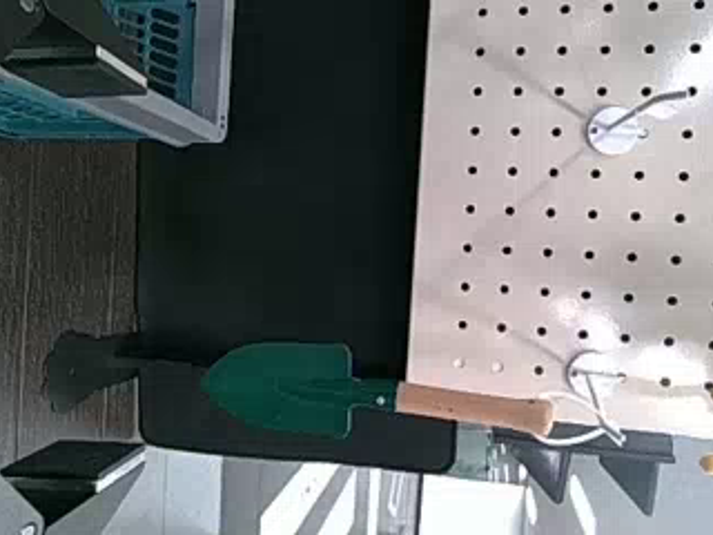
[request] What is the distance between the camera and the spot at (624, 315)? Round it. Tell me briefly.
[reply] The spot at (624, 315) lies at roughly 13 inches from the camera.
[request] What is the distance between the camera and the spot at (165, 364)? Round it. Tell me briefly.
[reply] The spot at (165, 364) lies at roughly 17 inches from the camera.
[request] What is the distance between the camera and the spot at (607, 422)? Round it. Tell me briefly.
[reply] The spot at (607, 422) lies at roughly 10 inches from the camera.
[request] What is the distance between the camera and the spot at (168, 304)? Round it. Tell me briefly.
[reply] The spot at (168, 304) lies at roughly 17 inches from the camera.
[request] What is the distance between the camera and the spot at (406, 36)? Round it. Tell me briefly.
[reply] The spot at (406, 36) lies at roughly 15 inches from the camera.
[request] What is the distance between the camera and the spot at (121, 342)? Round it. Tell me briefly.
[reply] The spot at (121, 342) lies at roughly 17 inches from the camera.
